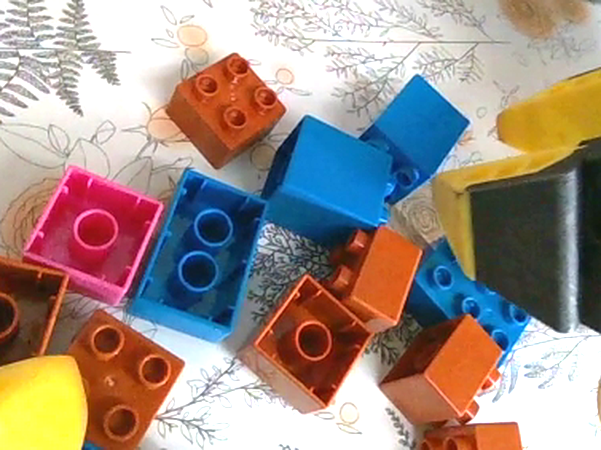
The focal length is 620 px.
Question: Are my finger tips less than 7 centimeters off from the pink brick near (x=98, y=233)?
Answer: No.

